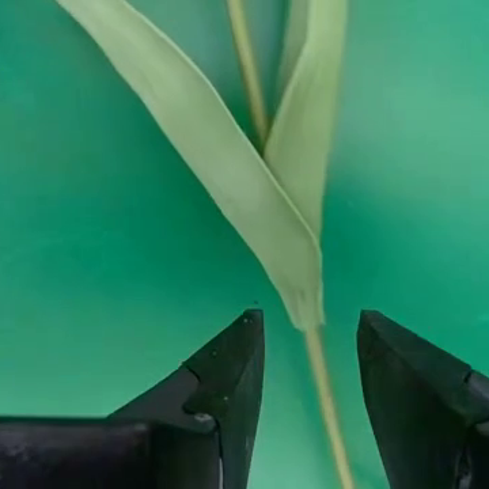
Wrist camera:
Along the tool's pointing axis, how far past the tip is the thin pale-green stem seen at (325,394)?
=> Around 33mm forward.
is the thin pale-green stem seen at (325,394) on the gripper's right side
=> Yes
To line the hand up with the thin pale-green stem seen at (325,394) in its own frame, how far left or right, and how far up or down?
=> Shift 14mm right and 47mm down.
